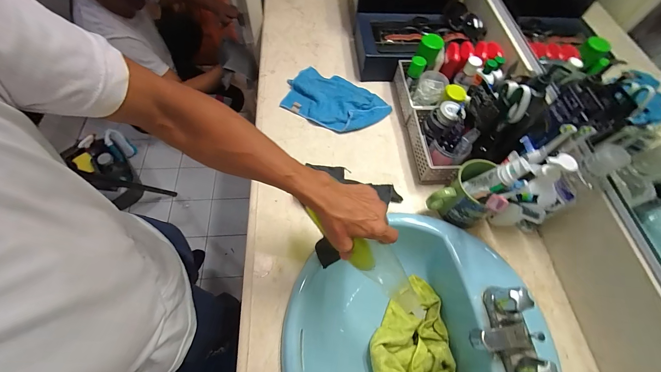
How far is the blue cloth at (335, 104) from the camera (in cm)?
71.9
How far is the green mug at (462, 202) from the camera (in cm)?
55.4
